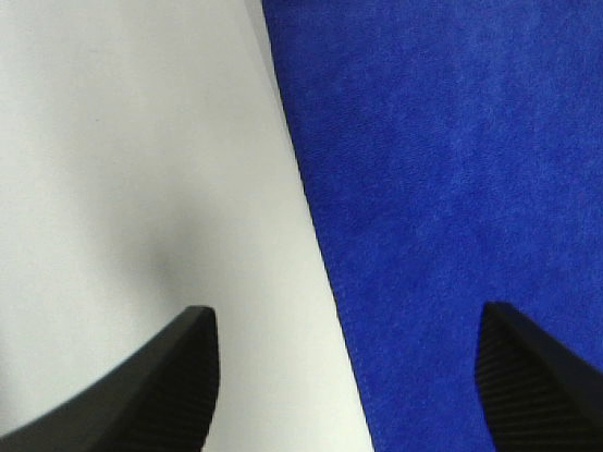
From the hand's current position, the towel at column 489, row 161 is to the right.
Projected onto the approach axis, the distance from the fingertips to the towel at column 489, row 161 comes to 18.0 centimetres.
